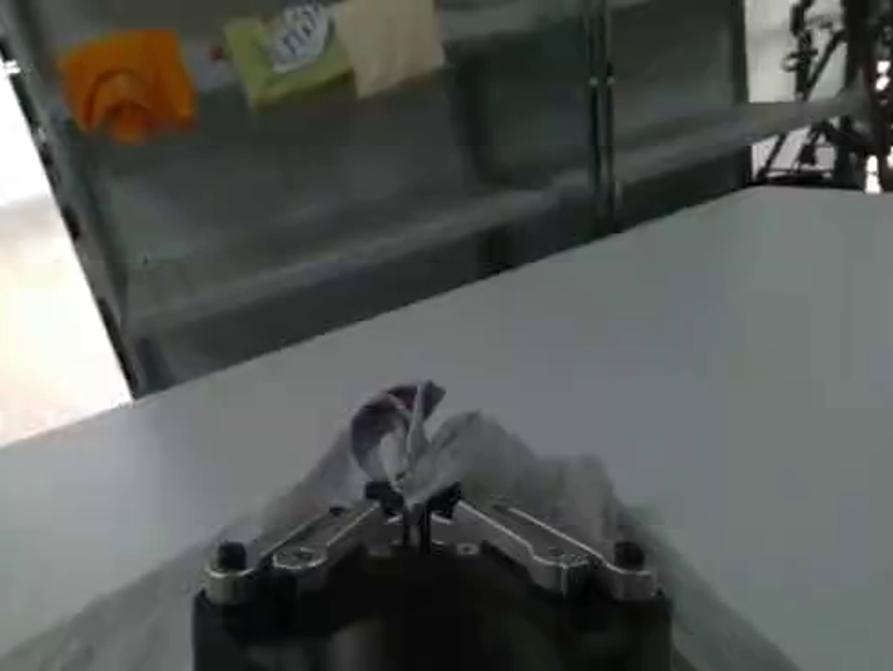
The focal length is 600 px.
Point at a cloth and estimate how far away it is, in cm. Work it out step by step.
Position in the image: (124, 73)
Edges: (70, 107), (184, 69)
Span in the image = sqrt((184 - 70)^2 + (107 - 69)^2) = 120 px
Physical span ≈ 18.3 cm
Depth = focal length * physical span / span in the image = 600 * 18.3 / 120 = 91.5 cm
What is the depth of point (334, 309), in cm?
153.5
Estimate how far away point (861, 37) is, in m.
1.70
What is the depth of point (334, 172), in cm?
147.1
